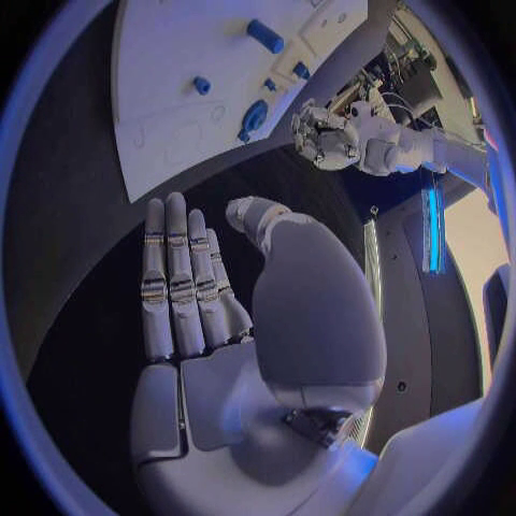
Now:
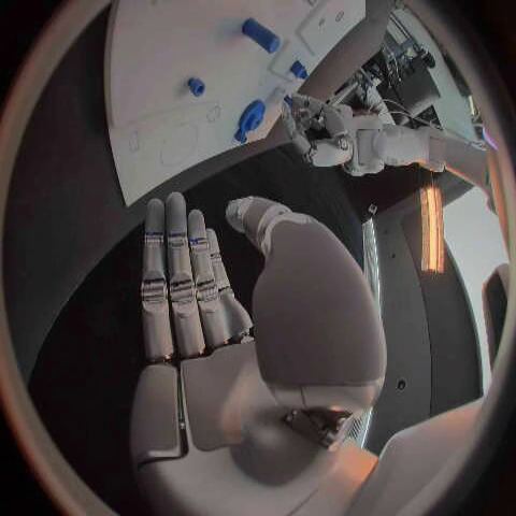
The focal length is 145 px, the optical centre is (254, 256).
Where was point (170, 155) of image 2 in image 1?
[174, 153]
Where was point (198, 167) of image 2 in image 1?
[201, 165]
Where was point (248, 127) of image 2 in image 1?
[251, 127]
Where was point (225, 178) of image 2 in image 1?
[227, 178]
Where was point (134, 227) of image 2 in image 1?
[136, 226]
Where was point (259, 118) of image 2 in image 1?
[262, 118]
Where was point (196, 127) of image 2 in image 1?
[200, 126]
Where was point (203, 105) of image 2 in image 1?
[208, 104]
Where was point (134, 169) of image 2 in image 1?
[139, 166]
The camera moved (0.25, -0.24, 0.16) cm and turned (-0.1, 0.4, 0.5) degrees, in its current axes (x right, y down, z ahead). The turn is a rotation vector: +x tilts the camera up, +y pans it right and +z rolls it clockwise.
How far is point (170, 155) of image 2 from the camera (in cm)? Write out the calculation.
In image 1: (174, 153)
Lens distortion: too large to triangulate
Depth ≈ 16.5 cm
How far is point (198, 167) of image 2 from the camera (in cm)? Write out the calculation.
In image 1: (201, 165)
Lens distortion: too large to triangulate
Depth ≈ 29.1 cm
